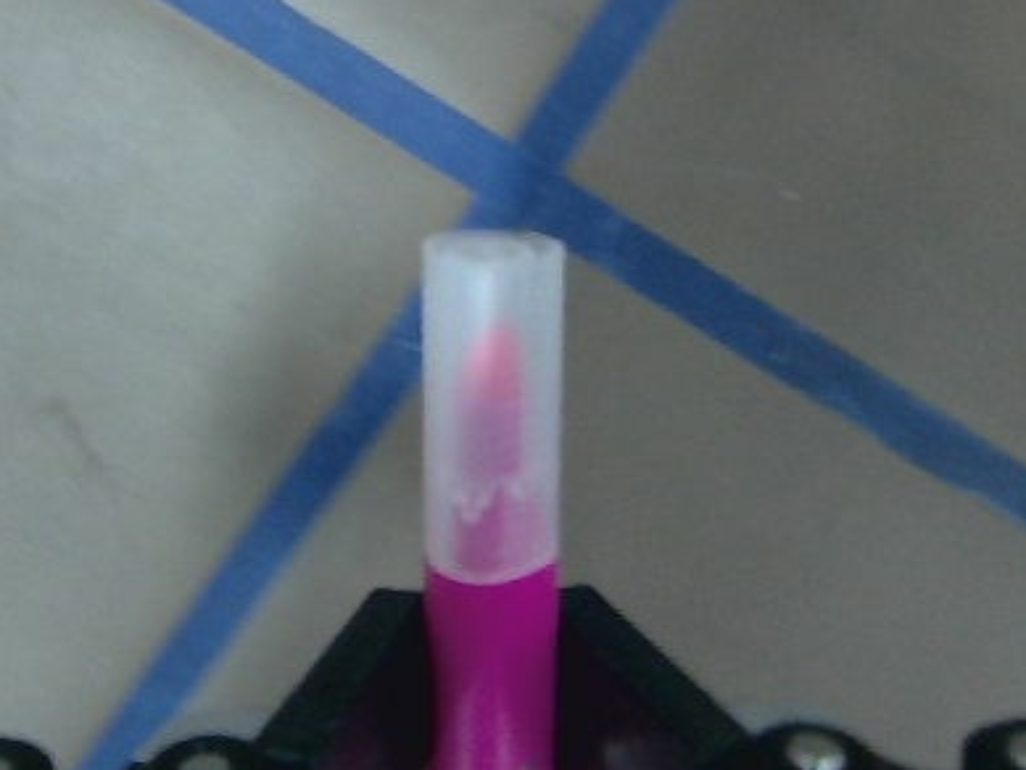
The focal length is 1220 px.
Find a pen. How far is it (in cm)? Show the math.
Position in the image: (491, 280)
Opposite edges: (425, 532), (557, 532)
Span in pixels = 557 − 425 = 132 px
Actual span ≈ 1.5 cm
Distance from the camera = focal length × actual span / span in pixels = 1220 × 1.5 / 132 = 13.9 cm
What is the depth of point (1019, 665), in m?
0.222
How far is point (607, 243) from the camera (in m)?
0.206
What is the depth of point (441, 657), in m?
0.138
